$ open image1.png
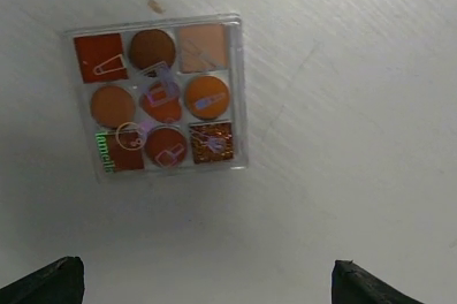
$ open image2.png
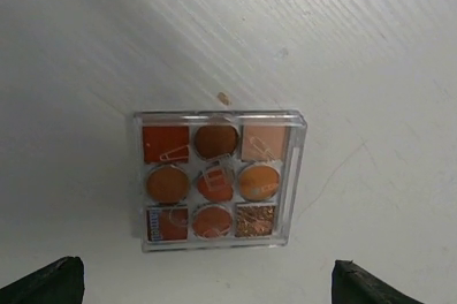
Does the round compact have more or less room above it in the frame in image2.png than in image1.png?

More.

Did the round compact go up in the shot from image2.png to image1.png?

Yes.

